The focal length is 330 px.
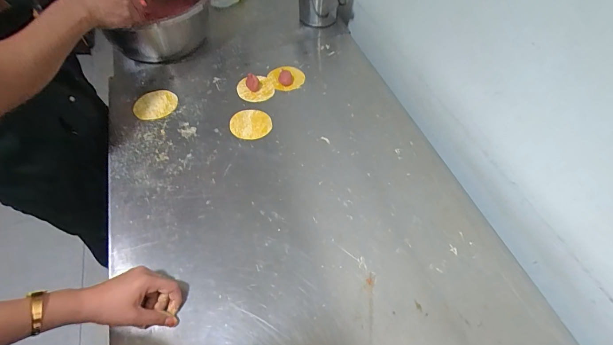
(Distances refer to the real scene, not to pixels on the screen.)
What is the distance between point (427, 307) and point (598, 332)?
238mm

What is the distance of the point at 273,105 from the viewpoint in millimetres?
719

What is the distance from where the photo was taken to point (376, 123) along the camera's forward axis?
687mm

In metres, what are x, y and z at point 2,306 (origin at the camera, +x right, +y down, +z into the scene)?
(-0.336, 0.148, 0.361)

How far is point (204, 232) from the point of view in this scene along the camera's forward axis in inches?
21.23

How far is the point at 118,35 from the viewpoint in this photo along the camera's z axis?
2.412ft

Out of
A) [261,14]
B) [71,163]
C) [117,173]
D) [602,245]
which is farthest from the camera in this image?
[261,14]

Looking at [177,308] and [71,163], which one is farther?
[71,163]

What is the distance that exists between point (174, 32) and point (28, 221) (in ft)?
4.270

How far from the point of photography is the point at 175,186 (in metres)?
0.593

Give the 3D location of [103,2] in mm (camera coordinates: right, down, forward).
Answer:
(-350, -292, 562)

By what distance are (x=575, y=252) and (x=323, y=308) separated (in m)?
0.375

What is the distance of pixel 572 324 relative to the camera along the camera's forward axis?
0.489m

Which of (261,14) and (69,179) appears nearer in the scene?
(69,179)

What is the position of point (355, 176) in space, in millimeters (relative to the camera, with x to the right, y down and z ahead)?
(91, 8, 602)

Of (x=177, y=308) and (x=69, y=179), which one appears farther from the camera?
(x=69, y=179)

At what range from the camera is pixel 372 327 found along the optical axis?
1.501 feet

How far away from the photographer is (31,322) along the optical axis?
0.377 metres

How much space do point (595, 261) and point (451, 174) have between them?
24.0cm

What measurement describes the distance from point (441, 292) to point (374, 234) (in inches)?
5.05

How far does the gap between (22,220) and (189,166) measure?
135.1 cm

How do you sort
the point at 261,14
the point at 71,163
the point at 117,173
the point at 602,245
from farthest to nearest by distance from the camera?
the point at 261,14 → the point at 71,163 → the point at 117,173 → the point at 602,245

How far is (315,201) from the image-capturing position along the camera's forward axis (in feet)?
1.887
